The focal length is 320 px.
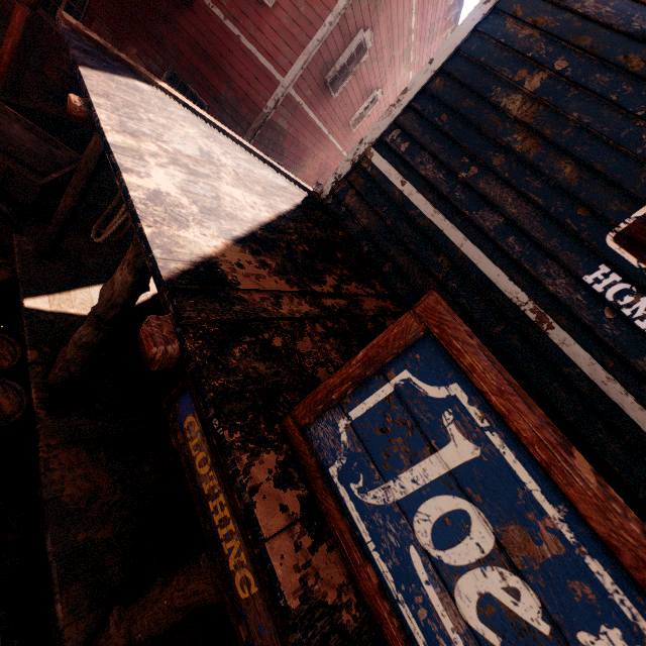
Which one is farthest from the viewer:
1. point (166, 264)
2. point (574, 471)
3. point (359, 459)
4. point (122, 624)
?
point (122, 624)

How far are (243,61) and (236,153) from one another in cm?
626

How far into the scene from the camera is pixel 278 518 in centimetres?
120

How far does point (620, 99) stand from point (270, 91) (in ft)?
24.7

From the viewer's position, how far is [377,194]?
364cm

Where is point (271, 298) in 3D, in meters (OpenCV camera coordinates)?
(-0.34, -0.16, 2.12)

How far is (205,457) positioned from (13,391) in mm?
3004

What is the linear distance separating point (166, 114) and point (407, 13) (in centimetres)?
1019

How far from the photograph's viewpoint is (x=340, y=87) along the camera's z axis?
9.69 m

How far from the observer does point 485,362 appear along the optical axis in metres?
1.04

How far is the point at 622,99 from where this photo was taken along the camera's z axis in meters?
2.52

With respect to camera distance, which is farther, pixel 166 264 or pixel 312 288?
pixel 312 288

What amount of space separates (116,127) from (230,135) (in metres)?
1.51

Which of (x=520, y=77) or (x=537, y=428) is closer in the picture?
(x=537, y=428)

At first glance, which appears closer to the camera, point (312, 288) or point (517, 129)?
point (312, 288)

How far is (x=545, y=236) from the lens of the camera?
8.87 ft

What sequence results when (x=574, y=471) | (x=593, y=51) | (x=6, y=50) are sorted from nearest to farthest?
(x=574, y=471) → (x=593, y=51) → (x=6, y=50)

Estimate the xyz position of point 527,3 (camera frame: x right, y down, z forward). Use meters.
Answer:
(1.89, -2.96, 2.99)

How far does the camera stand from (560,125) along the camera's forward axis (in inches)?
108

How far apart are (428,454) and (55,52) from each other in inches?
447

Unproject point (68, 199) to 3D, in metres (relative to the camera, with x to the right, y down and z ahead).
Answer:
(-3.31, -1.61, 4.20)

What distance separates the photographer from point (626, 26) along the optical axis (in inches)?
101

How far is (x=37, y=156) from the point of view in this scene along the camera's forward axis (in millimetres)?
5668
